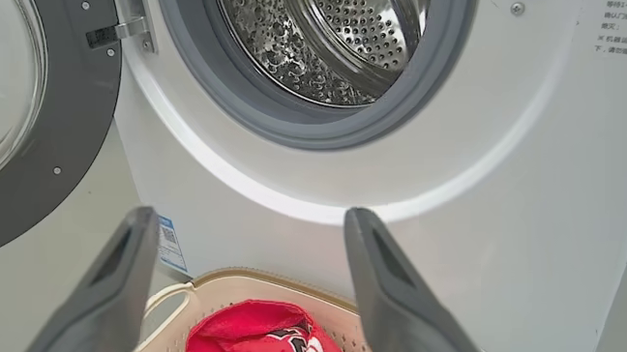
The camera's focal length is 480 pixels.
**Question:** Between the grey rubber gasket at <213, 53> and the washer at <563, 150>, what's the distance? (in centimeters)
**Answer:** 36.4

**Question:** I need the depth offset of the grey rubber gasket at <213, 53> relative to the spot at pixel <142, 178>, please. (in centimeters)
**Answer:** -12.6

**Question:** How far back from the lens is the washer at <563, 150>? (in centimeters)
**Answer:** 37.4

